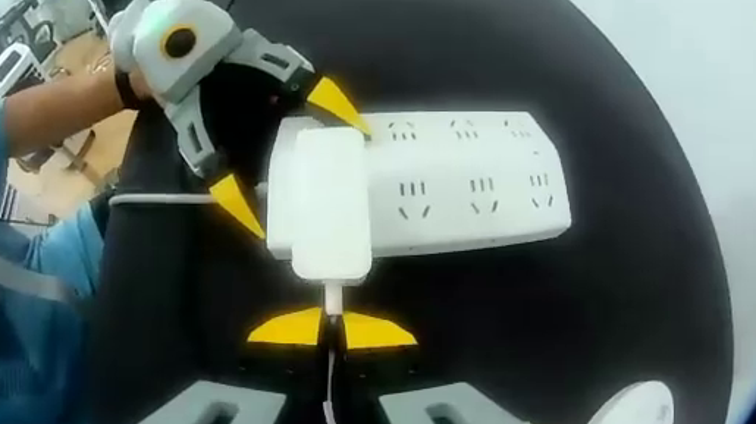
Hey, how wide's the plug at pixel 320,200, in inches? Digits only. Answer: 1.1
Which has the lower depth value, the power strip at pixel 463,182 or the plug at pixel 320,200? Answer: plug
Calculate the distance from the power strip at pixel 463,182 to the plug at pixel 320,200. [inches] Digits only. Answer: 4.2
